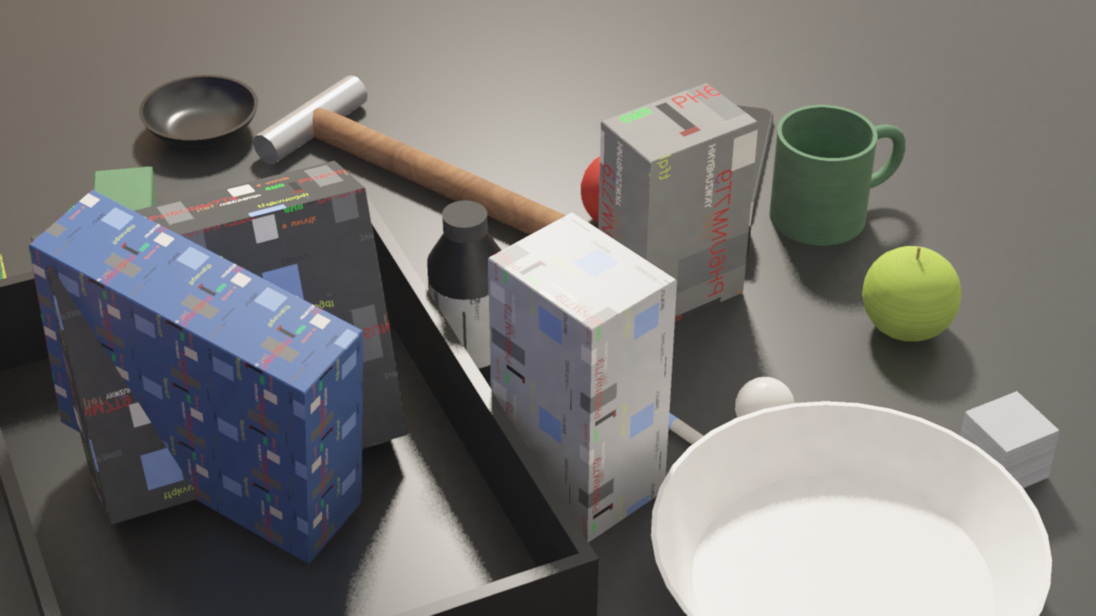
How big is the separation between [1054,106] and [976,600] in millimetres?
579

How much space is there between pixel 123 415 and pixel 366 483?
16.8cm

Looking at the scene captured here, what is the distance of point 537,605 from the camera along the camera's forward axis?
42.03 inches

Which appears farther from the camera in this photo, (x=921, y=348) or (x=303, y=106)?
(x=303, y=106)

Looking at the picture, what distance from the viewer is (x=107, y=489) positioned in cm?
115.0

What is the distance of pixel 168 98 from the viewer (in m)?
1.55

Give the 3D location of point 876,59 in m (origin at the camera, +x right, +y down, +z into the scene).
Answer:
(0.288, -0.218, 1.623)

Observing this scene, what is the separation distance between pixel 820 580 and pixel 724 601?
6.3cm

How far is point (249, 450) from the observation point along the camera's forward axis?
3.620 feet

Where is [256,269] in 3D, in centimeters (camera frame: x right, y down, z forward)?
(-18.0, -2.4, 114.1)

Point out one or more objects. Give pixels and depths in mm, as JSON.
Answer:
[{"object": "block", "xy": [1013, 436], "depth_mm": 1191}]

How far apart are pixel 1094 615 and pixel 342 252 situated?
0.51 m

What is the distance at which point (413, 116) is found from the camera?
155.3cm

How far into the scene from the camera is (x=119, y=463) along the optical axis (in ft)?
3.77

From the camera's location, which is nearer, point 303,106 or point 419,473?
point 419,473

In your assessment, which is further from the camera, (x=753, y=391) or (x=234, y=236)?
(x=753, y=391)

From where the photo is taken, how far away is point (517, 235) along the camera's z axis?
1.43 meters

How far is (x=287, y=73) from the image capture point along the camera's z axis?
160.5 cm
